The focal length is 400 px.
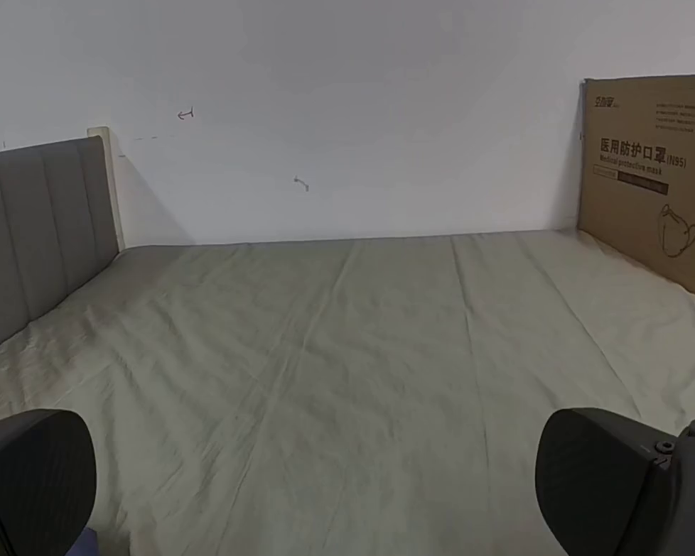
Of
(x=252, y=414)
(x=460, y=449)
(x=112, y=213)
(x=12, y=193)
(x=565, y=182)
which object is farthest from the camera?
(x=565, y=182)

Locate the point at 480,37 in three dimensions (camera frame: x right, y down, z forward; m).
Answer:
(0.398, -0.674, 0.982)

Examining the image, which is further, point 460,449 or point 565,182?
point 565,182

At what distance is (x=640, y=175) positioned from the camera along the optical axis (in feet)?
2.909

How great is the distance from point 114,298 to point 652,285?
121.8 cm

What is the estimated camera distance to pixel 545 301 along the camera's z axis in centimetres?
75.6

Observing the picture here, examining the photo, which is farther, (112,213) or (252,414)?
(112,213)

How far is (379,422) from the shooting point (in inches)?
18.91

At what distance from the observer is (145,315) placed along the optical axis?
72.0cm

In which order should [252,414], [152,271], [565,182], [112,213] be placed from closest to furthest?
1. [252,414]
2. [152,271]
3. [112,213]
4. [565,182]

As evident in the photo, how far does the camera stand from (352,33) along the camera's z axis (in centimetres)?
96.4

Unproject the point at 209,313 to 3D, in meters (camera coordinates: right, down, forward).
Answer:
(-0.260, 0.073, 0.742)

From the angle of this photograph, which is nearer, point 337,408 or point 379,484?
point 379,484

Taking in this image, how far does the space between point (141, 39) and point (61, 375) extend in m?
0.956

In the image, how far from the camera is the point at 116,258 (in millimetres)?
1049

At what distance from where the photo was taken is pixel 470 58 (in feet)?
3.301

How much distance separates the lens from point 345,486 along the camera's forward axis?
0.388 m

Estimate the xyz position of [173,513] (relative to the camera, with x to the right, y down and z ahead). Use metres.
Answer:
(-0.164, 0.241, 0.337)

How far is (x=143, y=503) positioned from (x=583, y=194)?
1374mm

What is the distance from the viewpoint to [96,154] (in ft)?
3.079

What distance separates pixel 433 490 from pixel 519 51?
115.4 centimetres

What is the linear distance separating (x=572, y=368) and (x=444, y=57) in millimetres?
887

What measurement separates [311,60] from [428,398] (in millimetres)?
911
